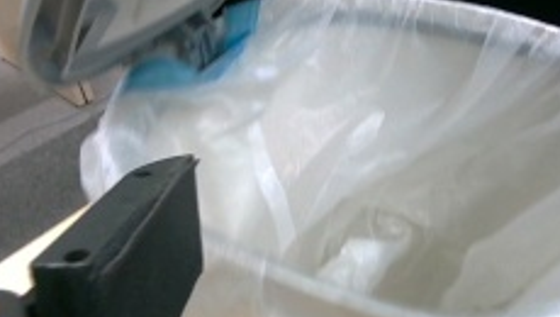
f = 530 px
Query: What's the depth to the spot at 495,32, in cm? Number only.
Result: 26.0
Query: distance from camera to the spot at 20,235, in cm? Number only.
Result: 141.6
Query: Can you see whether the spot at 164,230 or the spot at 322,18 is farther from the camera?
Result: spot at 322,18
